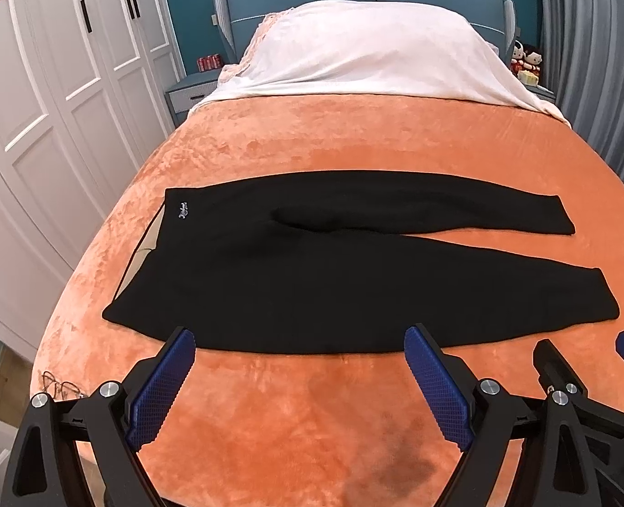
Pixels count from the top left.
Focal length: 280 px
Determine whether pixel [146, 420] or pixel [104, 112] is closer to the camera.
Pixel [146, 420].
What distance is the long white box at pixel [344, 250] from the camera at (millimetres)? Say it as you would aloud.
Not in the image.
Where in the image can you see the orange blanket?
[322, 147]
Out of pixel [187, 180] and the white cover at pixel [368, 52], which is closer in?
Pixel [187, 180].
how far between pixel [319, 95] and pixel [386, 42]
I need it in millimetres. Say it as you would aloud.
Three hundred fifty-eight millimetres.
